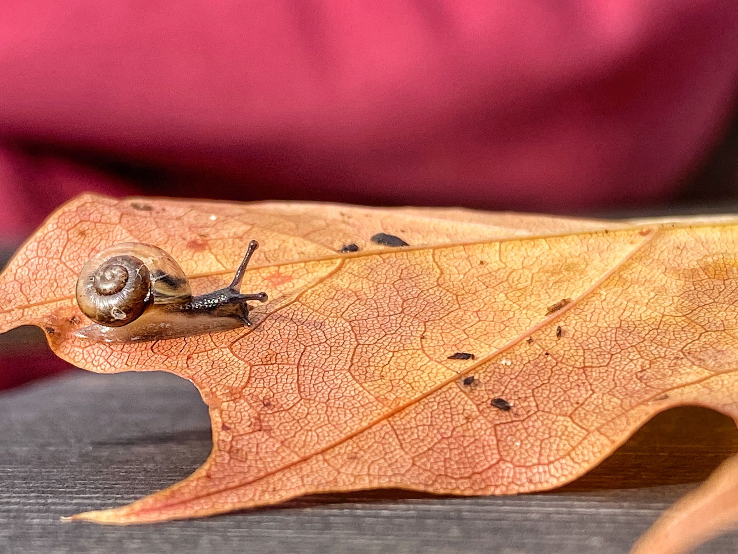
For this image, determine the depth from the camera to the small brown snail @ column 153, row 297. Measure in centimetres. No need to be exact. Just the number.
6
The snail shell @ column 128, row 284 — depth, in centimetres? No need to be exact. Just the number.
6
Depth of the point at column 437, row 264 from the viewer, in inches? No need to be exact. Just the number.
2
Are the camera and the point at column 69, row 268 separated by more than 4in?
Nope
